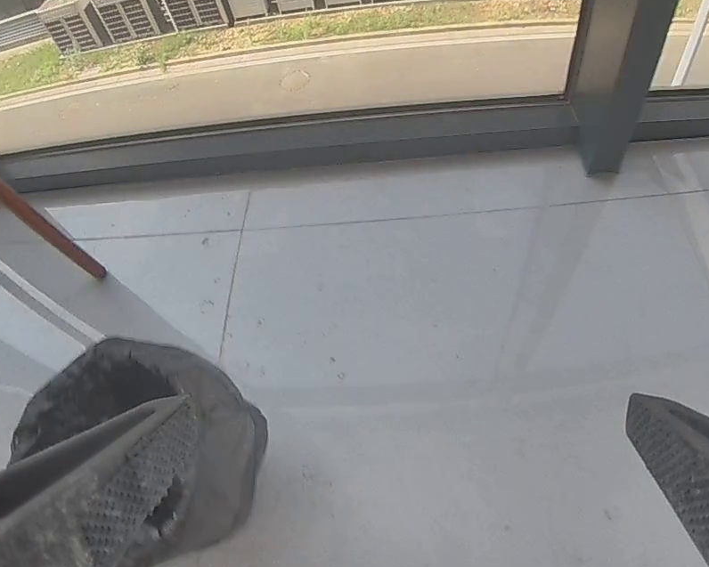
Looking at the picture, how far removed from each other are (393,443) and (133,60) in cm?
82.1

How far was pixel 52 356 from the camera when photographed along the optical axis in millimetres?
795

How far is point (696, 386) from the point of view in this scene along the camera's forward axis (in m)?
0.58

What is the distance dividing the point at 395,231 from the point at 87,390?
52.3cm

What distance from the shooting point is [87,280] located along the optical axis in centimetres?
86.1

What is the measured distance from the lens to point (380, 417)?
662mm

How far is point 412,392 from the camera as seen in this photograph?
0.67 meters

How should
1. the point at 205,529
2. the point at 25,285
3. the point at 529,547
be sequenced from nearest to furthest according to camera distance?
1. the point at 205,529
2. the point at 529,547
3. the point at 25,285

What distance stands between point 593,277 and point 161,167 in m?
0.86

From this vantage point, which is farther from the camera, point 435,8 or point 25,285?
point 25,285

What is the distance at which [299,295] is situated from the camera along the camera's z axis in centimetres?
77.1

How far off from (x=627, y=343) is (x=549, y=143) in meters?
0.41

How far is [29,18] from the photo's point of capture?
709mm

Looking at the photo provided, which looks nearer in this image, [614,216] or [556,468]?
[556,468]

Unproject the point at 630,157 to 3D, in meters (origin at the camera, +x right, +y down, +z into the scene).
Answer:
(0.540, -0.231, 0.784)

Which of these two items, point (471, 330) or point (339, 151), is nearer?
point (471, 330)

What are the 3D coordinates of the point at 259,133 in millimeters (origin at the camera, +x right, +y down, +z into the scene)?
(-196, -293, 892)

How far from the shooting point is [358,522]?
603 millimetres

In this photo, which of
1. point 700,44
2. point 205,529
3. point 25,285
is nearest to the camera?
point 205,529

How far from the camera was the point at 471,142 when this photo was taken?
2.710 ft

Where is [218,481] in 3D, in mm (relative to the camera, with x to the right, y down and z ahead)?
(-137, 200, 458)

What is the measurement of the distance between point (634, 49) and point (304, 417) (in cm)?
72.3
